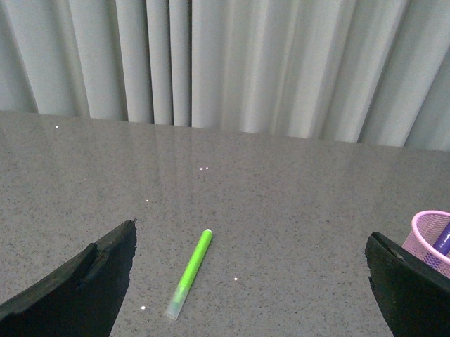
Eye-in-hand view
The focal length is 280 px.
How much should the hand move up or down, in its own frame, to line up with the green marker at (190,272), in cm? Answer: 21.2cm down
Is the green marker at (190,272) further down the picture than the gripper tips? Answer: Yes
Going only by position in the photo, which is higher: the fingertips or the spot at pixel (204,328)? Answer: The fingertips
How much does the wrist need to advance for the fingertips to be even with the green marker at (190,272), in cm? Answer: 16.1cm
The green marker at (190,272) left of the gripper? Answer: Yes
